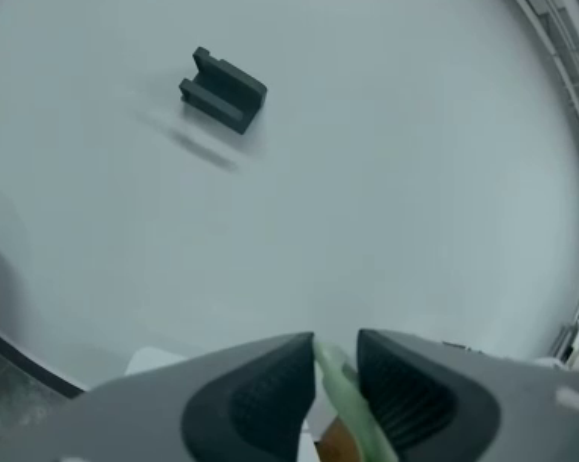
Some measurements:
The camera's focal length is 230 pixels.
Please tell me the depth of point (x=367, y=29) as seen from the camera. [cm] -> 50.0 cm from the camera.
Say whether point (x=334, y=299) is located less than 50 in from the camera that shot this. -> Yes
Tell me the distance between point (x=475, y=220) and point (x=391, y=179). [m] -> Close to 0.440 m.
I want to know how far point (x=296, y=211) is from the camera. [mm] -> It's about 583 mm away.
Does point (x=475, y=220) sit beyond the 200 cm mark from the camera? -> No
